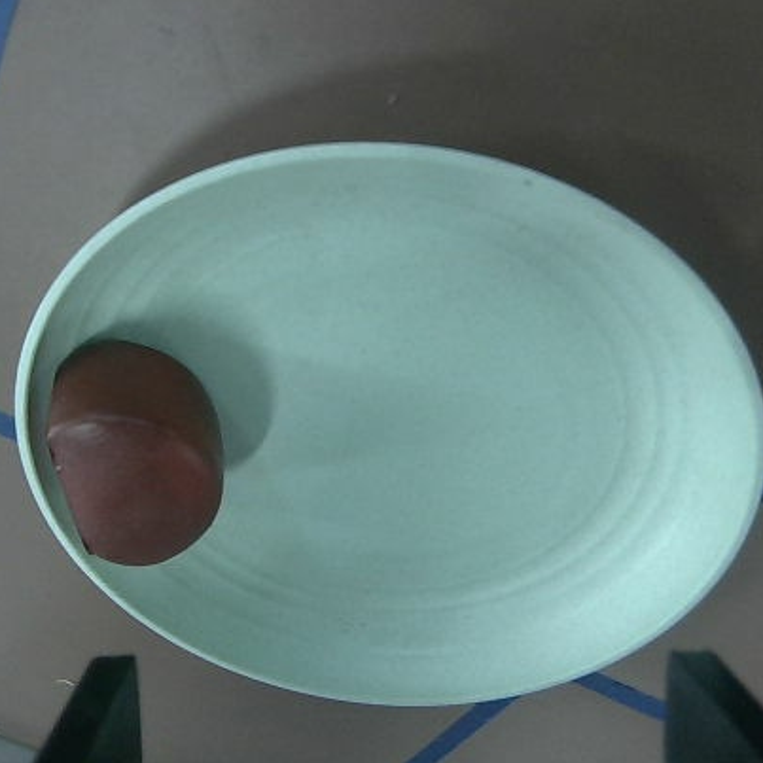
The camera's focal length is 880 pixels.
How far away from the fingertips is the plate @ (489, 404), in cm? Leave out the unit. 10.3
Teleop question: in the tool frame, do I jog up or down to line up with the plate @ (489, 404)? up
